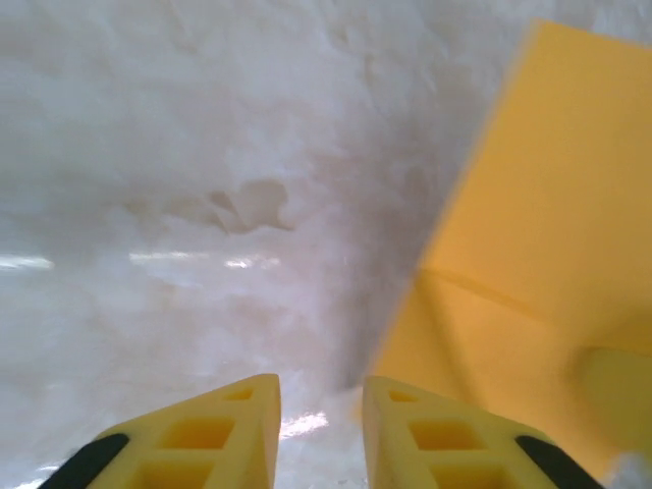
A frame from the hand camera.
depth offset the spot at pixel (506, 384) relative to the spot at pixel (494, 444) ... 8.8 centimeters
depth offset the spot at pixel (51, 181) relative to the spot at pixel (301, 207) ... -5.3 centimeters
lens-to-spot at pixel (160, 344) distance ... 17.4 centimeters
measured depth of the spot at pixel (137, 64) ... 16.9 centimeters
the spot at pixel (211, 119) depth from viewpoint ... 18.4 centimeters
